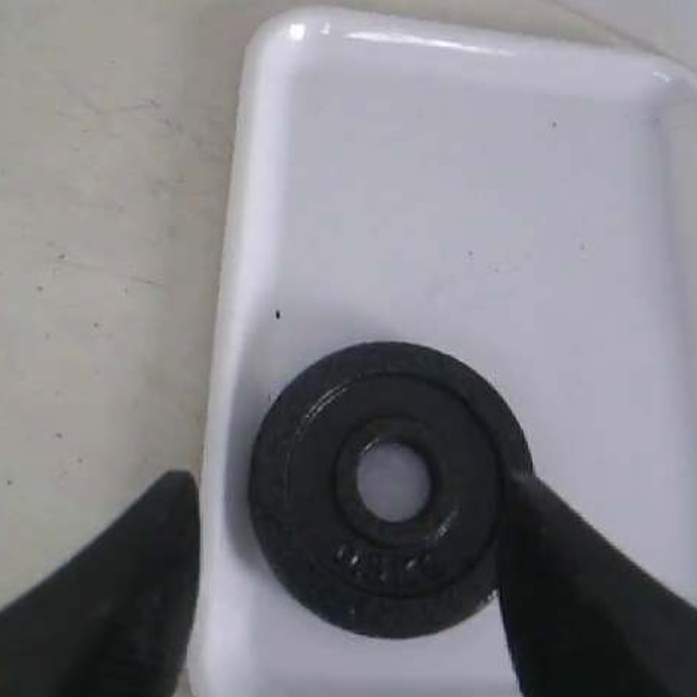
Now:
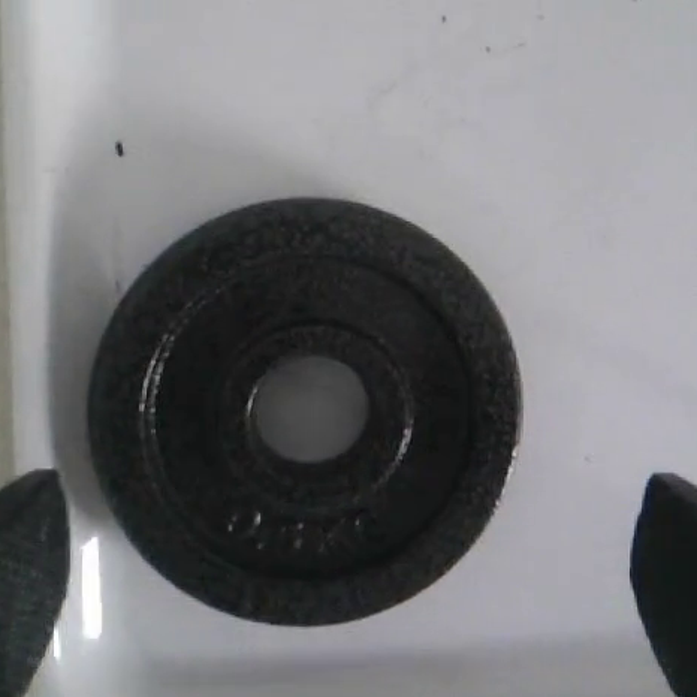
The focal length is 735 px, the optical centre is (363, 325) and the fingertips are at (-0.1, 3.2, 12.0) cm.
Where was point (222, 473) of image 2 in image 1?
[334, 516]
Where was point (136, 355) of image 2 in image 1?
[287, 428]
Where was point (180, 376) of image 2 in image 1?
[310, 448]
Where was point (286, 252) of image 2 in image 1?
[383, 369]
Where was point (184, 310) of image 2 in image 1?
[319, 401]
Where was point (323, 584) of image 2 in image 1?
[404, 601]
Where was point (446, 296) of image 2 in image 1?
[482, 403]
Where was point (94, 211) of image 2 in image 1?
[261, 351]
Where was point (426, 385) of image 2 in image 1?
[470, 463]
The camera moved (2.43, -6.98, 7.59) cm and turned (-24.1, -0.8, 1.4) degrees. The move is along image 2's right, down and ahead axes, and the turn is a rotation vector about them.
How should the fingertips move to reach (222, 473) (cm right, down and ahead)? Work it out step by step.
In image 1: (334, 516)
Lens distortion: small
Without the rotation = (334, 516) rotated by (24.1, 0.8, -1.4) degrees = (346, 202)
Parallax in y = 202 - 473 = -271 px
Pixels from centre = 202 - 325 = -123 px
Depth = (focal length * move down - pixels from centre * move ahead) / parallax = (735 * (-6.98) - (-123) * 7.59) / (-271) = (-5130.3 - (-933.57)) / (-271) = -4196.73 / (-271) = 15.5 cm
Right of the camera = (x - centre x) * depth / focal length = (222 - 363) * 15.5 / 735 = -3.0 cm
Down from the camera = (y - centre y) * depth / focal length = (473 - 325) * 15.5 / 735 = 3.1 cm
From the fingertips = (right, down, depth) - fingertips = (-3.0, 3.1, 15.5) - (-0.1, 3.2, 12.0) = (-2.9, -0.1, 3.5) cm
Between the fingers? no
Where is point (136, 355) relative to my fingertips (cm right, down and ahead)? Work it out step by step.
In image 1: (287, 428)
Lens distortion: small
Without the rotation = (287, 428) rotated by (24.1, 0.8, -1.4) degrees = (294, 114)
Parallax in y = 114 - 355 = -241 px
Pixels from centre = 114 - 325 = -211 px
Depth = (focal length * move down - pixels from centre * move ahead) / parallax = (735 * (-6.98) - (-211) * 7.59) / (-241) = (-5130.3 - (-1601.49)) / (-241) = -3528.81 / (-241) = 14.6 cm
Right of the camera = (x - centre x) * depth / focal length = (136 - 363) * 14.6 / 735 = -4.5 cm
Down from the camera = (y - centre y) * depth / focal length = (355 - 325) * 14.6 / 735 = 0.6 cm
From the fingertips = (right, down, depth) - fingertips = (-4.5, 0.6, 14.6) - (-0.1, 3.2, 12.0) = (-4.4, -2.6, 2.6) cm
Between the fingers? no
